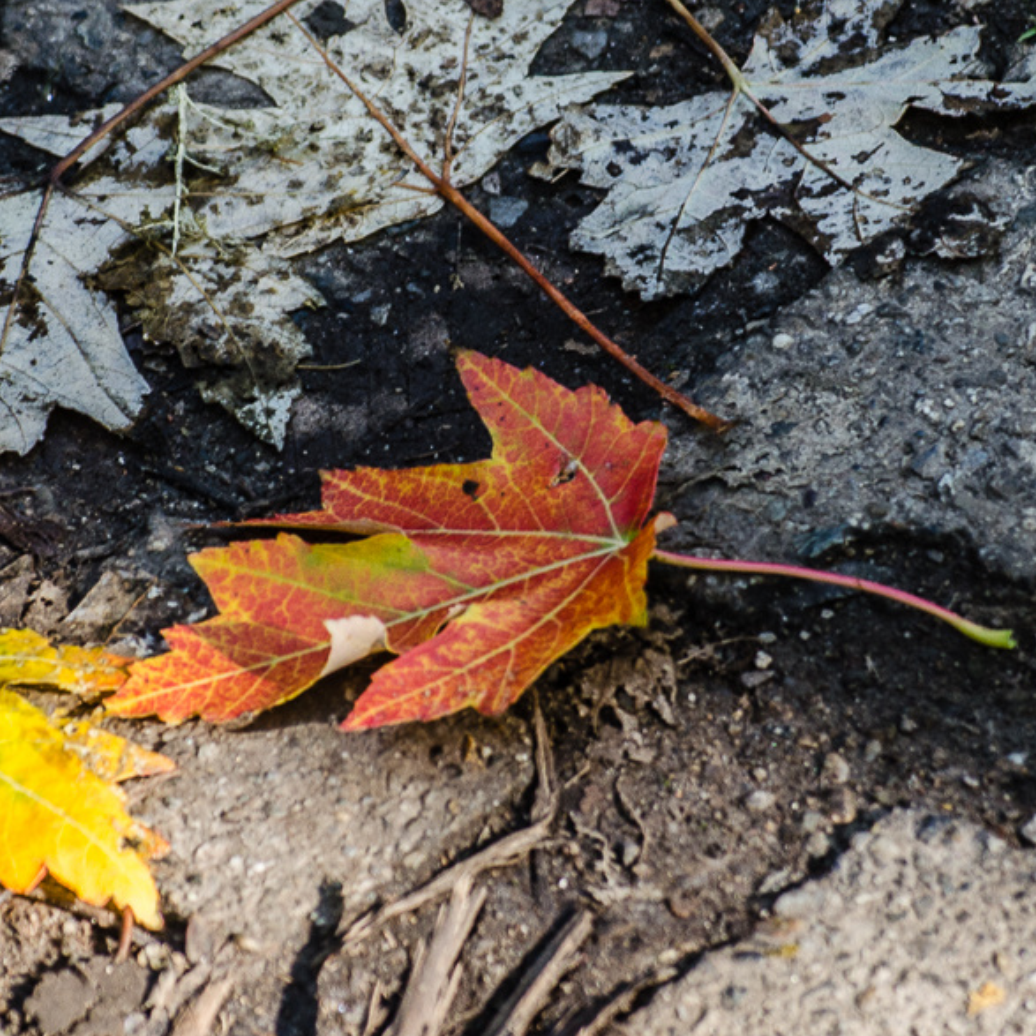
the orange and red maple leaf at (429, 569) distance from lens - 289 mm
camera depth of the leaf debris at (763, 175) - 356 mm
